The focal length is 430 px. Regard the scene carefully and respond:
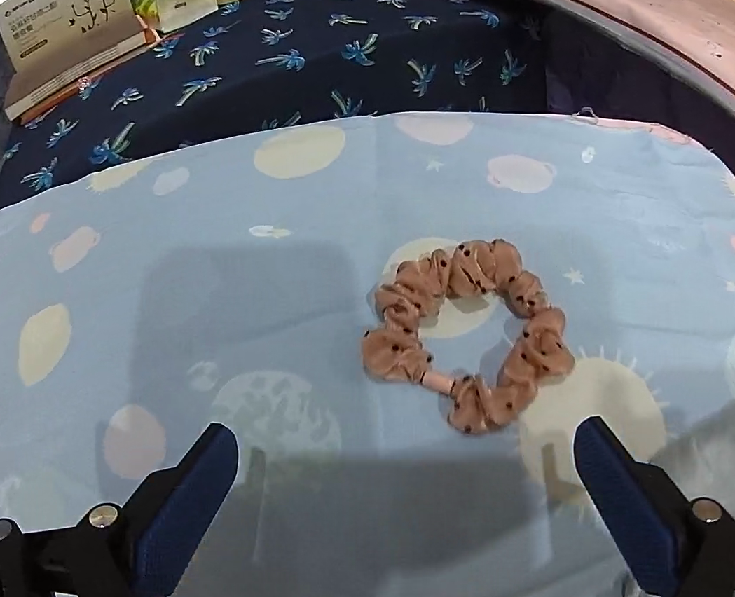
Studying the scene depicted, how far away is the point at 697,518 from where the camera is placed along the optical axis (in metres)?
0.056

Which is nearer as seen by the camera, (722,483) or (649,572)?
(649,572)

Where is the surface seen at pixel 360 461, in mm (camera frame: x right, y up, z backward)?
(-3, -55, -138)

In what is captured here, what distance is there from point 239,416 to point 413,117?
19.6 centimetres

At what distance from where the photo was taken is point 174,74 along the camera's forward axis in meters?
0.385

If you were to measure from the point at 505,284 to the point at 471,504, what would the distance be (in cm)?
8.3

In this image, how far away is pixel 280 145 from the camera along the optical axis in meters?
0.235

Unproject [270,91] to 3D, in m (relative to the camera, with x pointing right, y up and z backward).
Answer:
(-0.096, 0.197, -0.373)

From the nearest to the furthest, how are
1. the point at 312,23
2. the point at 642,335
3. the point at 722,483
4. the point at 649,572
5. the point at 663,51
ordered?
the point at 649,572 → the point at 722,483 → the point at 642,335 → the point at 663,51 → the point at 312,23

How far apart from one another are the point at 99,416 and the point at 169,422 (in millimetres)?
37

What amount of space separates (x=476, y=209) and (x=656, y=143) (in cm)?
16.1

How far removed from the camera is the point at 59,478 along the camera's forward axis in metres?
0.135

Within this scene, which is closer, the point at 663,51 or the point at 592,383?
the point at 592,383

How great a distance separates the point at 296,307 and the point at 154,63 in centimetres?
43.3

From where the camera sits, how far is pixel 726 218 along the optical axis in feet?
0.628

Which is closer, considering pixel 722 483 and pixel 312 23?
pixel 722 483

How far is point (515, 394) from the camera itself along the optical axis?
138 mm

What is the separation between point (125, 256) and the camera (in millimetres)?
199

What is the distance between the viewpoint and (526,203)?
200 millimetres

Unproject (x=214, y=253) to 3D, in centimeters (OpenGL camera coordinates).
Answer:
(-7.2, 2.1, -19.3)

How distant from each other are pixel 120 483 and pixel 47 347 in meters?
0.089

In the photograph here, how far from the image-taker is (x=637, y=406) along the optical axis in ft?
0.455

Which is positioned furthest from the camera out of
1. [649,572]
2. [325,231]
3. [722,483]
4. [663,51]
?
[663,51]
